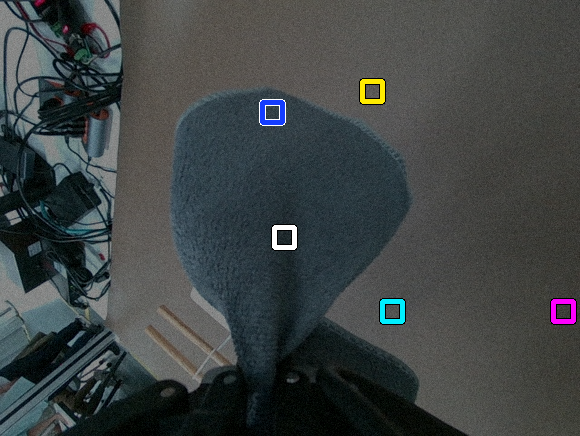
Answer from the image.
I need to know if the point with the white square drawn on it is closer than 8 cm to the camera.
no
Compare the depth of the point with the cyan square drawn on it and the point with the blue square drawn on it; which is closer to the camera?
the point with the blue square drawn on it
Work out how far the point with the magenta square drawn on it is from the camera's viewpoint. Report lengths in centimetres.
roughly 33 cm
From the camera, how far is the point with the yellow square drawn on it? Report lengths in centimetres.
roughly 34 cm
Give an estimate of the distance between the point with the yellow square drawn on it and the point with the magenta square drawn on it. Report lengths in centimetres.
roughly 28 cm
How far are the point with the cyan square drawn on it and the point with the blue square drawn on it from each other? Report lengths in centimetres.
roughly 38 cm
